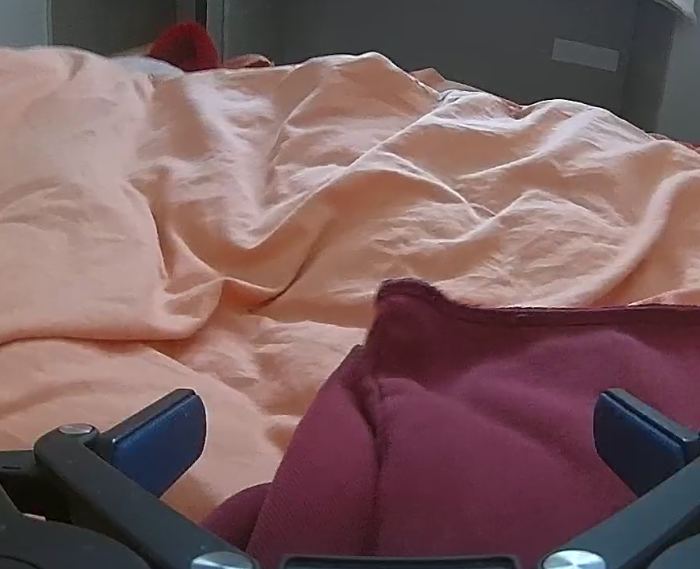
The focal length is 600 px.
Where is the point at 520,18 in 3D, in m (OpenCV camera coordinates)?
(0.644, -1.021, 2.088)

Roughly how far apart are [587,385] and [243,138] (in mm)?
468

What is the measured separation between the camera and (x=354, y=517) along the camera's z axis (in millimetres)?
162

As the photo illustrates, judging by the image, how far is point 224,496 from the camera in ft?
0.628

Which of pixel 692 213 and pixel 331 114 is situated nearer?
pixel 692 213

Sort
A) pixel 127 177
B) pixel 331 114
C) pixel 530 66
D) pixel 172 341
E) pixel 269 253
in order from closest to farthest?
pixel 172 341 → pixel 269 253 → pixel 127 177 → pixel 331 114 → pixel 530 66

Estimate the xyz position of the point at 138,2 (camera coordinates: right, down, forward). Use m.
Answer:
(-0.870, -1.105, 2.126)

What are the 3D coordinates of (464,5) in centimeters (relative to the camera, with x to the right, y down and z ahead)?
(42.8, -107.5, 212.1)

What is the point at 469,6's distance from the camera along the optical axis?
6.956ft

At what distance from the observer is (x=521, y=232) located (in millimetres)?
429

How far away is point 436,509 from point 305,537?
3.8 cm

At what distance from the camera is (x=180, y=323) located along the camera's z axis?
0.314m

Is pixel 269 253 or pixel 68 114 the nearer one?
pixel 269 253

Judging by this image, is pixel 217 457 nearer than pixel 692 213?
Yes

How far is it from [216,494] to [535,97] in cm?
232.1

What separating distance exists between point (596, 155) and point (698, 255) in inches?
6.73

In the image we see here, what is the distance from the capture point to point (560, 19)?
2.049m

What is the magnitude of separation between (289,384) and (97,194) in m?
0.226

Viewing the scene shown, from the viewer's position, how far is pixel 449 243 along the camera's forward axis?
412 millimetres

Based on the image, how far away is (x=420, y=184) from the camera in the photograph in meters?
0.472

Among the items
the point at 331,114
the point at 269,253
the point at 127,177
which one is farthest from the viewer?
the point at 331,114

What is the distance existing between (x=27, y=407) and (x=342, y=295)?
0.724 feet

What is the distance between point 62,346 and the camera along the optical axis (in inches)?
9.07
